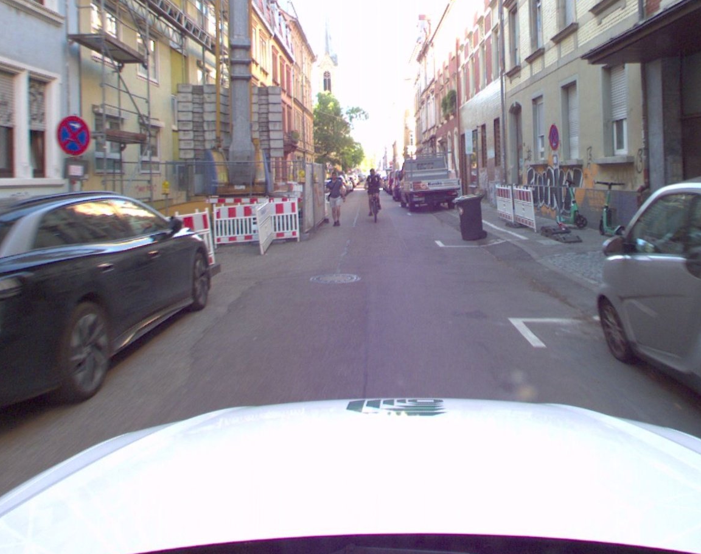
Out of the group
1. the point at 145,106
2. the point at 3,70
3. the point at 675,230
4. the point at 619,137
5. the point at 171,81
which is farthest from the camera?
the point at 171,81

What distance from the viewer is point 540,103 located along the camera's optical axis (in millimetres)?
18125

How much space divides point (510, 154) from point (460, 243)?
10.1 meters

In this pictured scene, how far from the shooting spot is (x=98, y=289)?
4.82m

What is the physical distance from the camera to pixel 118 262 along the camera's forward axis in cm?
528

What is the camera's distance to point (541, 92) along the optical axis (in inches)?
691

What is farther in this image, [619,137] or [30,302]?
[619,137]

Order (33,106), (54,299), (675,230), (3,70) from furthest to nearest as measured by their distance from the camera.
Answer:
1. (33,106)
2. (3,70)
3. (54,299)
4. (675,230)

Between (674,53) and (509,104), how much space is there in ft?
40.4

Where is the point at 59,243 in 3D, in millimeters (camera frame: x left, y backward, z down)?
(2179, -4630, -285)

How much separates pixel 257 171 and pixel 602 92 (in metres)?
9.54

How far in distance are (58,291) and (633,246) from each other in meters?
4.21

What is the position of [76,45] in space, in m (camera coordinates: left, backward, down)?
(5.98, -12.67, -5.03)

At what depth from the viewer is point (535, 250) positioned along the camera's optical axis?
37.1 feet

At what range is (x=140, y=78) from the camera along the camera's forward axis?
16.7 metres

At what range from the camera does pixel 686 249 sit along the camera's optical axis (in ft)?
11.6

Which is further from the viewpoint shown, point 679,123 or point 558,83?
point 558,83

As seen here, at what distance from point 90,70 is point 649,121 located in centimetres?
1241

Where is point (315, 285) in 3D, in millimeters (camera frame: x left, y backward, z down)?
(460, -8532, 66)

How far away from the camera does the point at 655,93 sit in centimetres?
1036

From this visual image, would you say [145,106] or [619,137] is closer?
[619,137]

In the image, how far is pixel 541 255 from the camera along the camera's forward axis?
1089 cm

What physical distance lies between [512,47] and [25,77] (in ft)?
54.2
